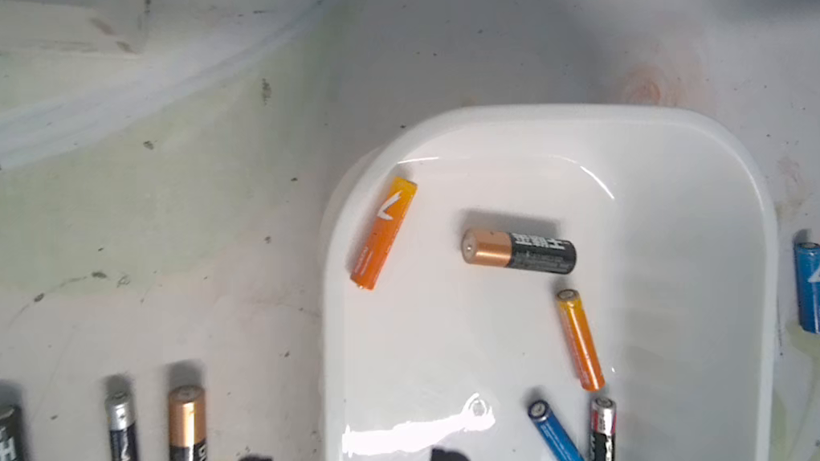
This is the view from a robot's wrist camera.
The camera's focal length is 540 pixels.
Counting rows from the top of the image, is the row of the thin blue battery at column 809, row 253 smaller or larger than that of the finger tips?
The row number is smaller for the thin blue battery at column 809, row 253.

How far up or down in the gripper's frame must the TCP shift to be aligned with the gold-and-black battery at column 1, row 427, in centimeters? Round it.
Go 7 centimeters down.

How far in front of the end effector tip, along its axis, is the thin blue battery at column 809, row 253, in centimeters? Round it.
That'd be 16 centimeters.

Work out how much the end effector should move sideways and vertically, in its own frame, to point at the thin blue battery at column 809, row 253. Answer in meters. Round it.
Move the gripper 0.23 meters right and 0.08 meters down.

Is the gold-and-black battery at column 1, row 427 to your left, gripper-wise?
Yes.

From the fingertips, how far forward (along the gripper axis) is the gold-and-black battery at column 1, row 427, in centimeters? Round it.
6 centimeters ahead.

